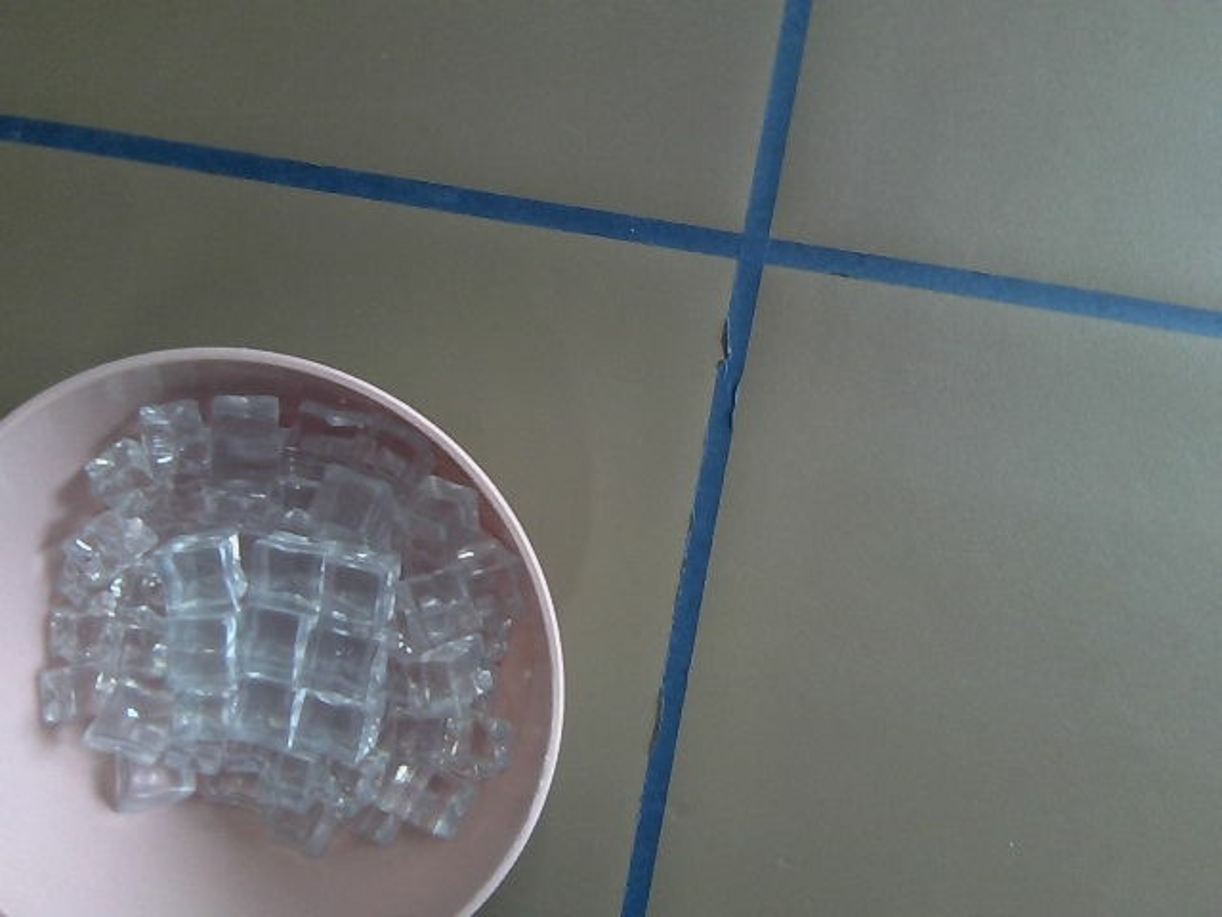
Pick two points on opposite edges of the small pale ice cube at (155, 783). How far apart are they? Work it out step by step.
Physical size ~ 2.8 cm
Endpoints: (113, 783), (195, 783)
Size in pixels = 195 - 113 = 82 px
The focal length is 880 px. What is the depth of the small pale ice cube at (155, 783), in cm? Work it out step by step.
Depth = focal length * physical size / size in pixels = 880 * 2.8 / 82 = 30.0 cm
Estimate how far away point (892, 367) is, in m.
0.35
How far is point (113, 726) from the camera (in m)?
0.30
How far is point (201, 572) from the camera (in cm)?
30.3
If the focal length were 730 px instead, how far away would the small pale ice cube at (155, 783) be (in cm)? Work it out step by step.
Depth = focal length * physical size / size in pixels = 730 * 2.8 / 82 = 24.9 cm
